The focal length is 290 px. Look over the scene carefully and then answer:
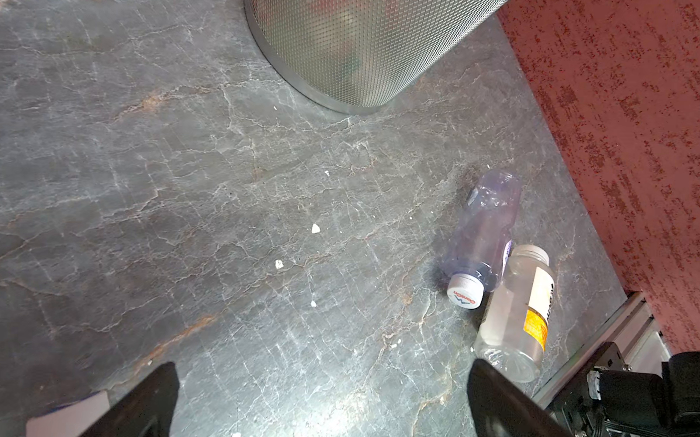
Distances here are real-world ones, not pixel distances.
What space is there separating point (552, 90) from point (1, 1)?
862 mm

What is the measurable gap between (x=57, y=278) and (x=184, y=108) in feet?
0.48

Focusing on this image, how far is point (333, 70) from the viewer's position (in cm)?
28.4

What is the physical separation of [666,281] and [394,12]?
27.83 inches

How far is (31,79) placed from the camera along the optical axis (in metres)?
0.18

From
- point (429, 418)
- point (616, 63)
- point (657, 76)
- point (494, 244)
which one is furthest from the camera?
point (616, 63)

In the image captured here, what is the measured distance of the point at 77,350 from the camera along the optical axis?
16.1cm

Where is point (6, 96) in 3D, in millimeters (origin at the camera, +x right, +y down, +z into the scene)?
(-228, -76, 172)

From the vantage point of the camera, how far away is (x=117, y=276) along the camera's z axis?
0.594ft

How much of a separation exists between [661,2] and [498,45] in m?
0.24

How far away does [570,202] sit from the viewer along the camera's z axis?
592mm

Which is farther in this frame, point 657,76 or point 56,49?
point 657,76

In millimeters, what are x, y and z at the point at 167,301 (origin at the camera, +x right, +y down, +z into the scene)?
(-127, 53, 193)

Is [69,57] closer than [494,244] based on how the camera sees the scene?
Yes

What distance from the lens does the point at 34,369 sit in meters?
0.15

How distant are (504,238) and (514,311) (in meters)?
0.07

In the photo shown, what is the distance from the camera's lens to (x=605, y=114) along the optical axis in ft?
2.06

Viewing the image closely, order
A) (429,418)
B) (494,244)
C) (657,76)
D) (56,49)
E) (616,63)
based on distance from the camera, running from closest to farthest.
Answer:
(56,49) < (429,418) < (494,244) < (657,76) < (616,63)

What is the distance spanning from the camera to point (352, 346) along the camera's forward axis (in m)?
0.26

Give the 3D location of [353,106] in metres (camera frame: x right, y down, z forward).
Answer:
(0.002, -0.116, 0.324)

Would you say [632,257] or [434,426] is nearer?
[434,426]

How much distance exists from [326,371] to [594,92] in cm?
73.2

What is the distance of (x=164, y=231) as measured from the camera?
0.20 m
